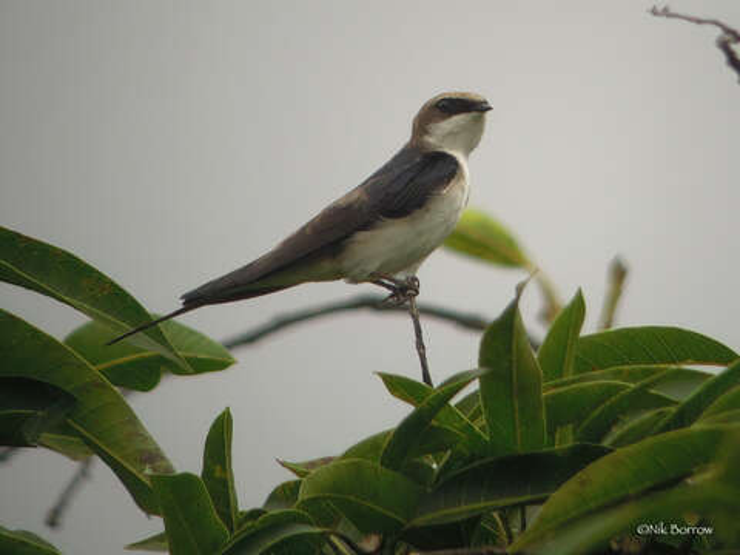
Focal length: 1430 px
the depth at the point at <495, 435>? [mm] Roughly is fine. 309
Please compute the straight-line distance between the bird seen at <370, 216> and the point at <495, 435>. [mm] Roughly is fine. 208
Give the 3D distance separating the point at <509, 420> and the point at <676, 447>. [mm] Roughly is fine. 39
Does the bird sit beyond the 1000 mm mark from the camera? No
How far into the scene is the point at <509, 420>, counting from the camera? [mm] Roughly is fine. 307
Depth of the point at <17, 253> from the viewer? [mm] Roughly is fine. 342
